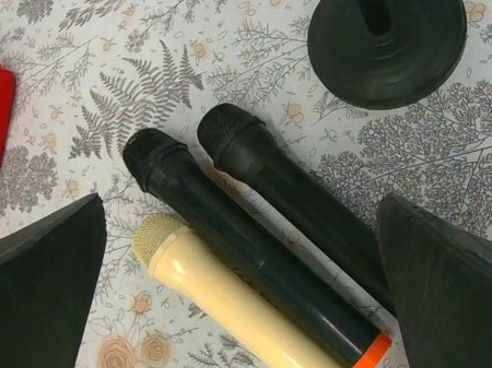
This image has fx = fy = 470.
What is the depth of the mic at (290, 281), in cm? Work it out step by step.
Real size ~ 23.6 cm
Edge pixels: (130, 137), (378, 359)
Apparent size = sqrt((378 - 130)**2 + (359 - 137)**2) = 333 px
Distance from the camera = focal length * real size / apparent size = 470 * 23.6 / 333 = 33.3 cm
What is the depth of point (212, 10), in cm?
41.9
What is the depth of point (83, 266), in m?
0.128
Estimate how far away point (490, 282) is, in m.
0.080
